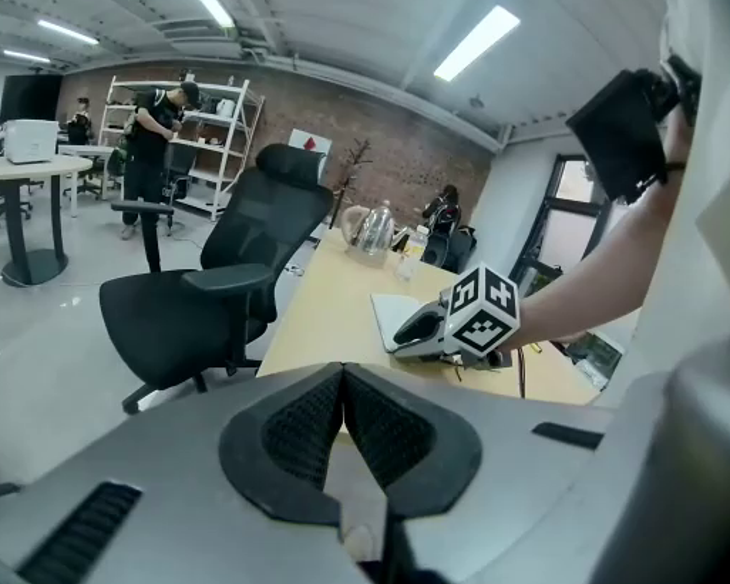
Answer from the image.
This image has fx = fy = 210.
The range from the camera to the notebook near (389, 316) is 0.47 meters.
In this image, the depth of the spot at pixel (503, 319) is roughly 0.23 meters.
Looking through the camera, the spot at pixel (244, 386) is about 0.08 meters away.
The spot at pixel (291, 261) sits 2.20 meters from the camera.
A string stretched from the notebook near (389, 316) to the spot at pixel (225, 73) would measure 4.30 meters.
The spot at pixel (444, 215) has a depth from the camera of 2.50 meters.
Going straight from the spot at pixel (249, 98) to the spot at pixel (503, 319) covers 3.68 meters.
